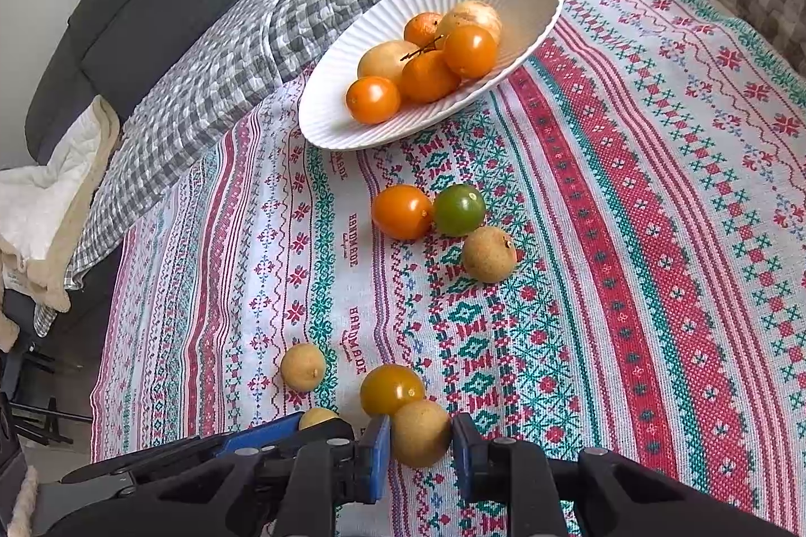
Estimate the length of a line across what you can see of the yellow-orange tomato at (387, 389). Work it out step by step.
Actual span ≈ 3.0 cm
Endpoints: (360, 404), (416, 374)
Apparent span = sqrt((416 - 360)^2 + (404 - 374)^2) = 64 px
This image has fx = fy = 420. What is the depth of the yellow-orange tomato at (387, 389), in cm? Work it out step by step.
Depth = focal length * actual span / apparent span = 420 * 3.0 / 64 = 19.7 cm
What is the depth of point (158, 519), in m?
0.055
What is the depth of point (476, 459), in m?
0.101
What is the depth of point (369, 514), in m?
0.189
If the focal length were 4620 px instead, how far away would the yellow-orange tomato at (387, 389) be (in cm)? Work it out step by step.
Depth = focal length * actual span / apparent span = 4620 * 3.0 / 64 = 216.6 cm
